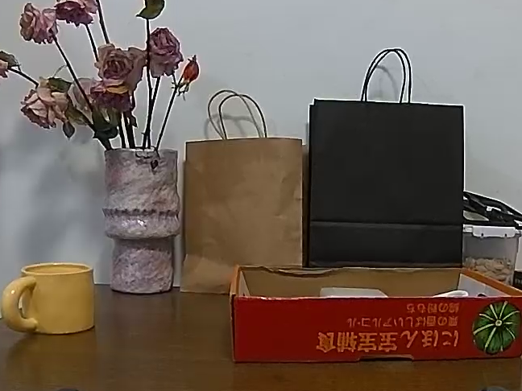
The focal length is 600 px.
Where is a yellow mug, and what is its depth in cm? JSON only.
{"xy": [50, 298], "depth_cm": 69.4}
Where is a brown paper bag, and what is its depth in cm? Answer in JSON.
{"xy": [242, 185], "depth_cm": 101.9}
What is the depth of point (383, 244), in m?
0.970
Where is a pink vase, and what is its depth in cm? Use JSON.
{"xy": [139, 207], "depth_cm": 95.9}
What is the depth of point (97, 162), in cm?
107.7
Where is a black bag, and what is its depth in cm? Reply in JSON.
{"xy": [386, 167], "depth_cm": 96.2}
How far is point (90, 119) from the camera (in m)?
0.952
